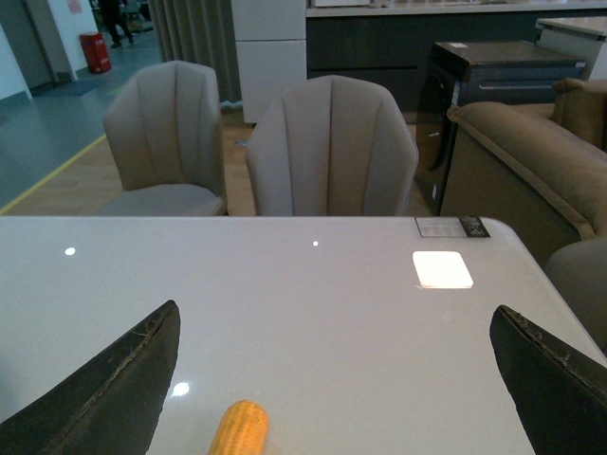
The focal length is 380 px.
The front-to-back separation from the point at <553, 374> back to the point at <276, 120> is 94.4cm.
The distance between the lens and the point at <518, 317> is 9.2cm.
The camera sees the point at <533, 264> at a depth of 68.6cm.
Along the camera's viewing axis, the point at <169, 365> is 9.2cm out.
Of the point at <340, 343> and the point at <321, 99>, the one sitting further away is the point at <321, 99>.
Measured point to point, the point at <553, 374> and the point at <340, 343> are 47.3cm apart.
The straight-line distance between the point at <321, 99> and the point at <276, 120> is 13.8cm.
